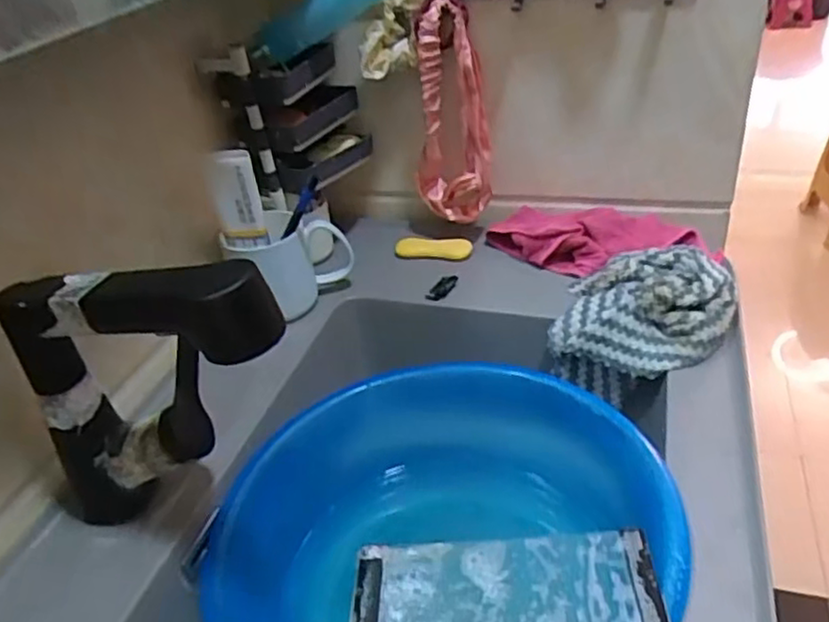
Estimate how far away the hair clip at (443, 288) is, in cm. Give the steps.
Edges: (455, 275), (431, 300)
Physical size ≈ 3.7 cm
Apparent size = √((455 - 431)² + (300 - 275)²) = 35 px
Focal length ≈ 700 px
Depth = focal length · physical size / apparent size = 700 · 3.7 / 35 = 74.0 cm
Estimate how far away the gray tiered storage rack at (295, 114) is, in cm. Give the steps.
Edges: (208, 57), (284, 209)
Physical size ≈ 17.9 cm
Apparent size = √((284 - 208)² + (209 - 57)²) = 170 px
Depth = focal length · physical size / apparent size = 700 · 17.9 / 170 = 73.7 cm
